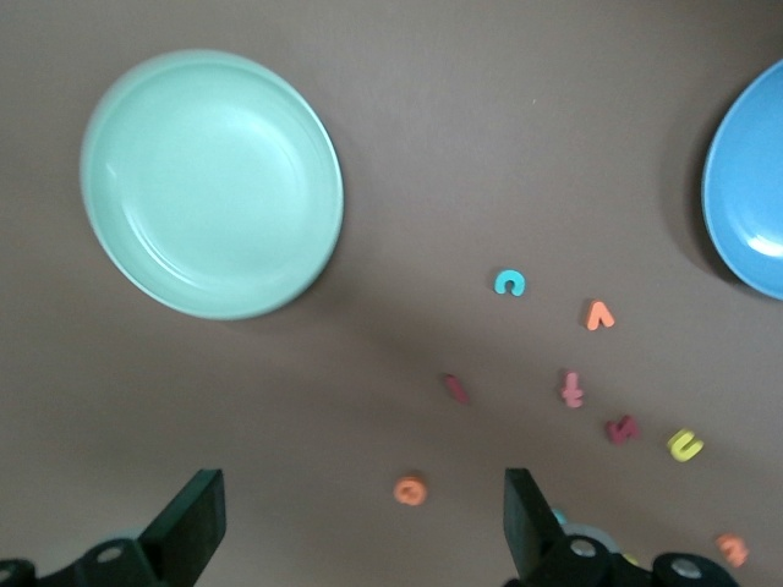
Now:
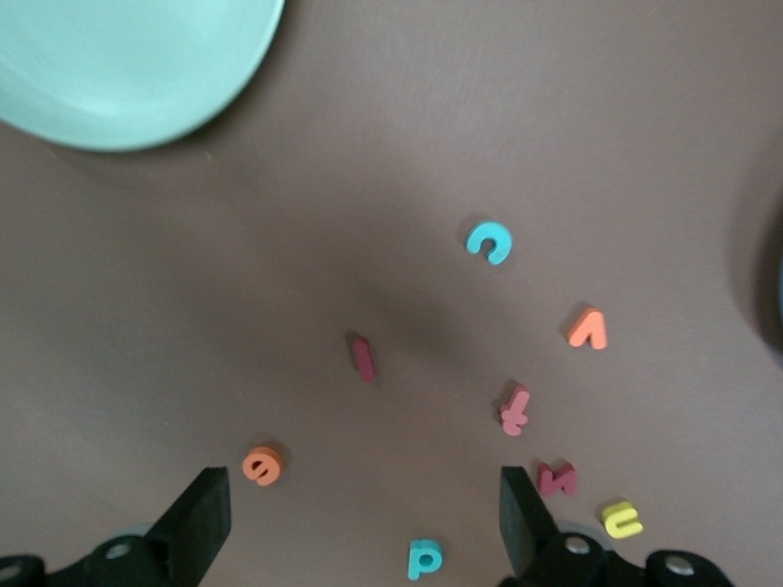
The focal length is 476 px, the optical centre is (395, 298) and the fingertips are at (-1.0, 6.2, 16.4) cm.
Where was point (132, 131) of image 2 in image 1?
[272, 298]
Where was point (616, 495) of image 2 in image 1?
[672, 427]
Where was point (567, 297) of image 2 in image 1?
[574, 299]
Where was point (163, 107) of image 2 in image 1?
[285, 279]
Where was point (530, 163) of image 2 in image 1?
[516, 224]
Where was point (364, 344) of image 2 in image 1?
[452, 379]
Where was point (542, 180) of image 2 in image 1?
[528, 232]
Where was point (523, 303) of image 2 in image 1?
[547, 314]
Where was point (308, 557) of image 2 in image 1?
[465, 553]
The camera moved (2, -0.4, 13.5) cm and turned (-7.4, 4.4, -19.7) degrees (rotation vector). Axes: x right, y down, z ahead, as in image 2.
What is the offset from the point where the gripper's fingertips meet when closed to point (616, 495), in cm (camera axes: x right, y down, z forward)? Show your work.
Same point in image 1: (672, 427)
Lens distortion: small
With the camera's turn undone = (672, 427) rotated by (7.4, -4.4, 19.7) degrees = (572, 434)
Parallax in y = 434 - 495 = -61 px
Pixels from centre = 434 - 298 = 136 px
Depth = (focal length * move down - pixels from centre * move ahead) / parallax = (476 * (-0.4) - 136 * 13.5) / (-61) = (-190.4 - 1836) / (-61) = -2026.4 / (-61) = 33.2 cm
Right of the camera ≈ 15.6 cm
Down from the camera ≈ 14.0 cm
From the fingertips = (right, down, depth) - fingertips = (15.6, 14.0, 33.2) - (-1.0, 6.2, 16.4) = (16.6, 7.8, 16.8) cm
Is that point where the fingertips would close? no
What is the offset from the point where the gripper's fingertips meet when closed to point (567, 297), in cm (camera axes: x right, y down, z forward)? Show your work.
Same point in image 1: (574, 299)
Lens distortion: small
With the camera's turn undone = (574, 299) rotated by (7.4, -4.4, 19.7) degrees = (534, 292)
Parallax in x = 534 - 567 = -33 px
Pixels from centre = 534 - 395 = 139 px
Depth = (focal length * move right - pixels from centre * move ahead) / parallax = (476 * 2 - 139 * 13.5) / (-33) = (952 - 1876.5) / (-33) = -924.5 / (-33) = 28.0 cm
Right of the camera = (x - centre x) * depth / focal length = (567 - 395) * 28.0 / 476 = 10.1 cm
Down from the camera = (y - centre y) * depth / focal length = (297 - 298) * 28.0 / 476 = -0.1 cm
From the fingertips = (right, down, depth) - fingertips = (10.1, -0.1, 28.0) - (-1.0, 6.2, 16.4) = (11.1, -6.3, 11.6) cm
Is that point where the fingertips would close? no
